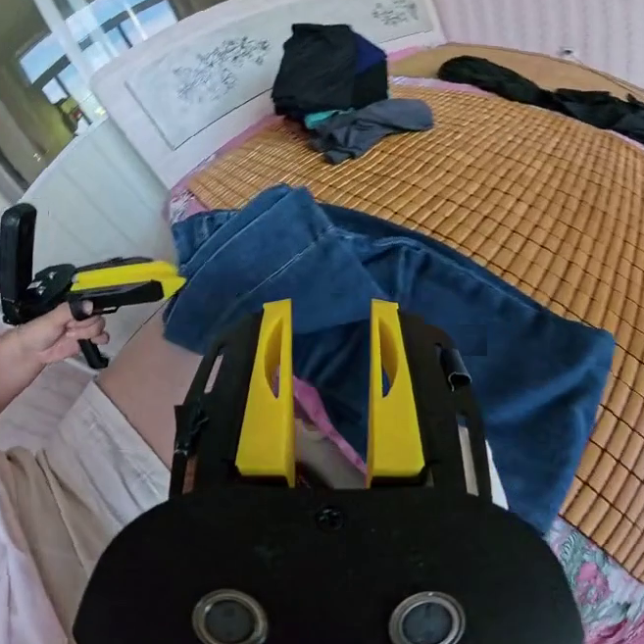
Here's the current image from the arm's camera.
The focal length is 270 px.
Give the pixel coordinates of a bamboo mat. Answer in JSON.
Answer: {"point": [546, 195]}
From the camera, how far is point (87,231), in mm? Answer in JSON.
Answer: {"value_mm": 870}
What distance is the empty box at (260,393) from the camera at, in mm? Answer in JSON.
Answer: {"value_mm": null}
